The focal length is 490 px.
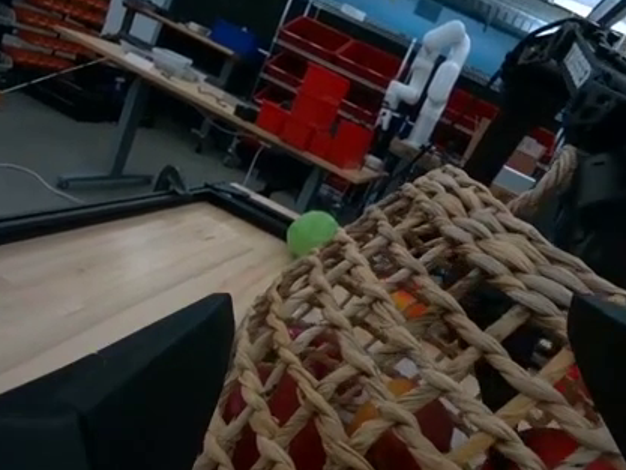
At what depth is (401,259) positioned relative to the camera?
7.03 inches

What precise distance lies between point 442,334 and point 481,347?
0.017 meters

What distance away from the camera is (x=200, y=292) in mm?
545

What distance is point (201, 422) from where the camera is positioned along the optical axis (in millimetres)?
93

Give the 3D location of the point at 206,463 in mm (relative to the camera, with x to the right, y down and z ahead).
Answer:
(-37, 81, 177)

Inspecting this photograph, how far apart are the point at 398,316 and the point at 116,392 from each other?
0.375 ft

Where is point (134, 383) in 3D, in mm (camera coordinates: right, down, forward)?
(-25, 21, 72)

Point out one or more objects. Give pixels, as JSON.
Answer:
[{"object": "basket wall", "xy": [407, 305]}]

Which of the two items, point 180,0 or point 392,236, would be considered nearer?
point 392,236

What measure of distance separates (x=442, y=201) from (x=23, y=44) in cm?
432.4

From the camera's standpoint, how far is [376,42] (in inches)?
156.45

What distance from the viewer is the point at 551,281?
0.169 m

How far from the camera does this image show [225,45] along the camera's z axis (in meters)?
3.875

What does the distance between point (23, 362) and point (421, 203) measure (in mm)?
296

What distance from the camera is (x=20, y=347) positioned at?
355 millimetres

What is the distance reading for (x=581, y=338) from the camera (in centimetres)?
9.6

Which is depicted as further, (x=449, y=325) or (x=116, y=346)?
(x=449, y=325)

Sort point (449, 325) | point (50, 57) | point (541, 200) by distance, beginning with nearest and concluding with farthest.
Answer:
point (449, 325) → point (541, 200) → point (50, 57)
